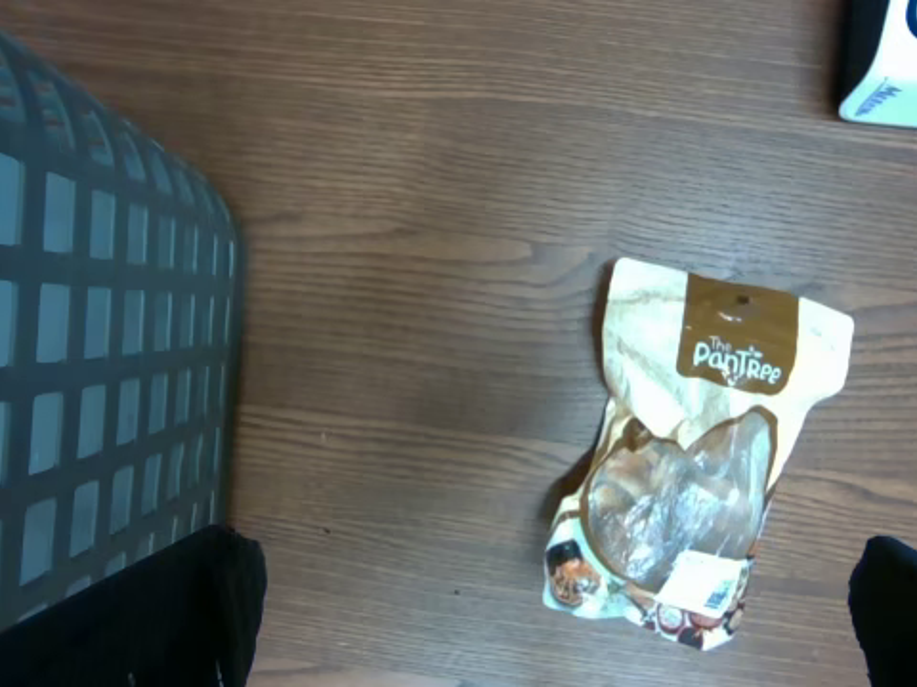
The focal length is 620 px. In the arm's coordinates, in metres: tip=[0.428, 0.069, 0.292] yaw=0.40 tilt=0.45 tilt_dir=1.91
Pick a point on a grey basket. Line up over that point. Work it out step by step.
Grey basket: at (90, 247)
Going straight down, the gripper lands at: (533, 393)
Gap right in the picture ≈ -0.163 m
Gap up in the picture ≈ 0.067 m
Picture right, in the arm's axes = (cos(yaw), sin(yaw)) = (cos(0.40), sin(0.40)) = (0.921, 0.389)
Picture up, in the arm's axes = (-sin(yaw), cos(yaw)) = (-0.389, 0.921)
Move = gap right * picture right + gap up * picture up = -0.163 * (0.921, 0.389) + 0.067 * (-0.389, 0.921) = (-0.176, -0.002) m
New position = tip + move = (0.428, 0.069) + (-0.176, -0.002) = (0.252, 0.067) m
Length of the move = sqrt((-0.176)^2 + (-0.002)^2) = 0.176 m
Lined up before moving (within 0.02 m)? 0.176 >= 0.02, so no
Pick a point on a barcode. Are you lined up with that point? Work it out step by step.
Barcode: at (713, 603)
Going straight down, the gripper lands at: (533, 393)
Gap right in the picture ≈ 0.110 m
Gap up in the picture ≈ -0.123 m
Picture right, in the arm's axes = (cos(yaw), sin(yaw)) = (cos(0.40), sin(0.40)) = (0.921, 0.389)
Picture up, in the arm's axes = (-sin(yaw), cos(yaw)) = (-0.389, 0.921)
Move = gap right * picture right + gap up * picture up = 0.110 * (0.921, 0.389) + (-0.123) * (-0.389, 0.921) = (0.149, -0.070) m
New position = tip + move = (0.428, 0.069) + (0.149, -0.070) = (0.577, -0.001) m
Length of the move = sqrt(0.149^2 + (-0.070)^2) = 0.165 m
Lined up (within 0.02 m)? 0.165 >= 0.02, so no
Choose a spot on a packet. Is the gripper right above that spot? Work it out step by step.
Packet: at (726, 353)
Going straight down, the gripper lands at: (533, 393)
Gap right in the picture ≈ 0.109 m
Gap up in the picture ≈ 0.028 m
Picture right, in the arm's axes = (cos(yaw), sin(yaw)) = (cos(0.40), sin(0.40)) = (0.921, 0.389)
Picture up, in the arm's axes = (-sin(yaw), cos(yaw)) = (-0.389, 0.921)
Move = gap right * picture right + gap up * picture up = 0.109 * (0.921, 0.389) + 0.028 * (-0.389, 0.921) = (0.089, 0.068) m
New position = tip + move = (0.428, 0.069) + (0.089, 0.068) = (0.517, 0.137) m
Length of the move = sqrt(0.089^2 + 0.068^2) = 0.112 m
Lined up (within 0.02 m)? 0.112 >= 0.02, so no
